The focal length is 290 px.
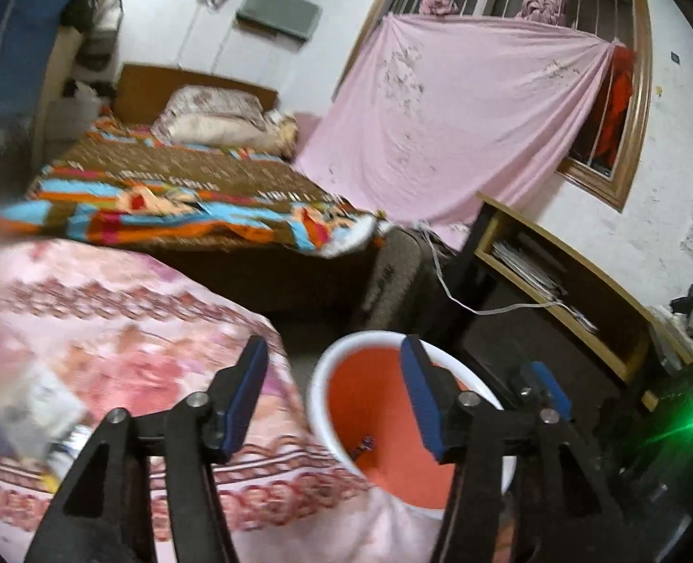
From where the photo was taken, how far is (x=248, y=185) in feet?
3.626

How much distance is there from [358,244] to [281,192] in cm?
51.3

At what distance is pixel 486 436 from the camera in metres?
0.063

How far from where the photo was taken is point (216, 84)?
1.749 metres

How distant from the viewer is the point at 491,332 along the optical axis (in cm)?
97.3

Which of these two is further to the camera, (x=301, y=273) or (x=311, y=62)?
(x=311, y=62)

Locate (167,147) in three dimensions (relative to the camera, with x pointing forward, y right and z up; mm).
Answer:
(1270, -996, 746)

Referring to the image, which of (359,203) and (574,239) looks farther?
(359,203)

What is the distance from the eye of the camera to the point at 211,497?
4.4 centimetres

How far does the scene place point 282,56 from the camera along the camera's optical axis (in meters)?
1.955

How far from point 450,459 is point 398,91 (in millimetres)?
1596

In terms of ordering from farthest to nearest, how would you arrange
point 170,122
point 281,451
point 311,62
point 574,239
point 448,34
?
point 311,62
point 170,122
point 448,34
point 574,239
point 281,451

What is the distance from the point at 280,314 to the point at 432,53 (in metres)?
1.413

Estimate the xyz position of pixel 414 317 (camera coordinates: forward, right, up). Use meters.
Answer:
(0.850, 0.205, -0.109)

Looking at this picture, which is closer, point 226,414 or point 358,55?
point 226,414

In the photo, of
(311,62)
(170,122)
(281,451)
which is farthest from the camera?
(311,62)

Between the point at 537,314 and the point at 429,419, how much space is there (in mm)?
641

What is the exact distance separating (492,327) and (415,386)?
102.1 cm

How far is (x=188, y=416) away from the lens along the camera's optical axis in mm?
65

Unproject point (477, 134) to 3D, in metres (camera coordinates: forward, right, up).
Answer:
(0.968, 0.533, 0.577)

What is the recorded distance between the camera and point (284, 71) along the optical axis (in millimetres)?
2055

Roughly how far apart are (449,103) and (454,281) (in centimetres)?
86.4

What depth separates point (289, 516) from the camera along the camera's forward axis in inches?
4.57
